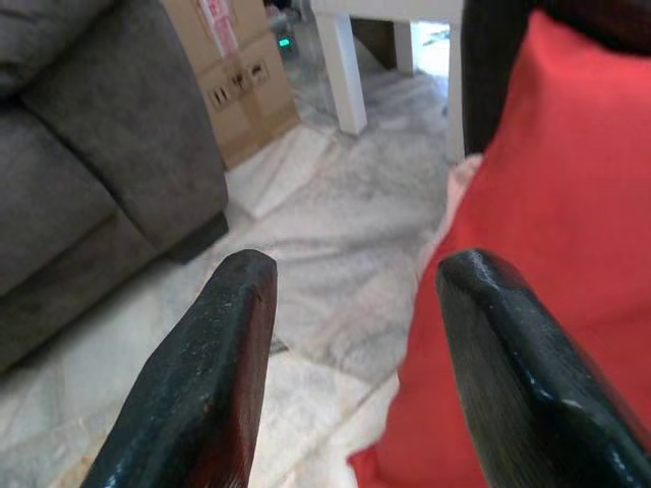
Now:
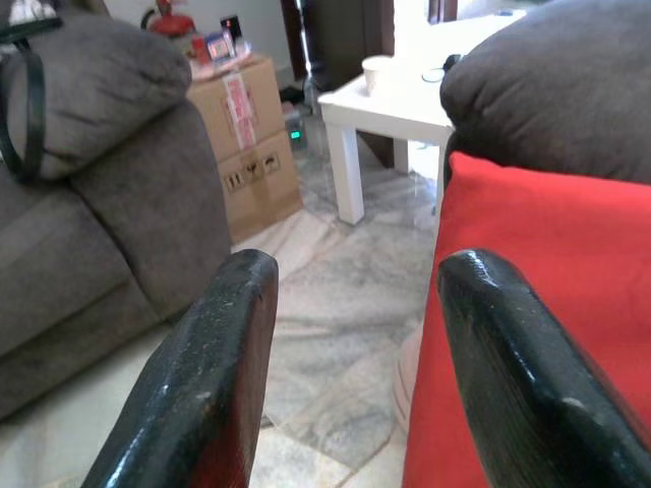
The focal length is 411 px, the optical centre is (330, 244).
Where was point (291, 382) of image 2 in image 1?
[303, 305]
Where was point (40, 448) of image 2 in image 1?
[58, 388]
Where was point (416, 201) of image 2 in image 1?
[424, 103]
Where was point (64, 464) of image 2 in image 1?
[84, 401]
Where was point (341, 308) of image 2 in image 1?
[349, 225]
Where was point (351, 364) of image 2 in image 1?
[365, 281]
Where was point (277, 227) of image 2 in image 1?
[273, 146]
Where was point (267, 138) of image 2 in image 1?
[250, 43]
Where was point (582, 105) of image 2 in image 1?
out of view
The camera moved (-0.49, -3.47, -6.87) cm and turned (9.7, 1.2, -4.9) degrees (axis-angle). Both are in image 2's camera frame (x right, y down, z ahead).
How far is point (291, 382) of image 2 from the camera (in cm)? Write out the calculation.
In image 1: (303, 305)
Lens distortion: small
With the camera's turn undone = (303, 305) rotated by (-9.7, -1.2, 4.9) degrees = (285, 376)
Shift in x = 285 − 291 = -6 px, too small to triangulate
Depth ≈ 77.9 cm
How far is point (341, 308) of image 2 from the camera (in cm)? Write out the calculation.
In image 1: (349, 225)
Lens distortion: small
With the camera's turn undone = (349, 225) rotated by (-9.7, -1.2, 4.9) degrees = (339, 296)
Shift in y = 296 − 308 = -12 px
Pixels from centre = 296 − 244 = 52 px
Depth = (focal length × move down − pixels from centre × move ahead) / shift = (411 × (-3.47) − 52 × (-6.87)) / (-12) = (-1426.17 − (-357.24)) / (-12) = -1068.93 / (-12) = 89.1 cm
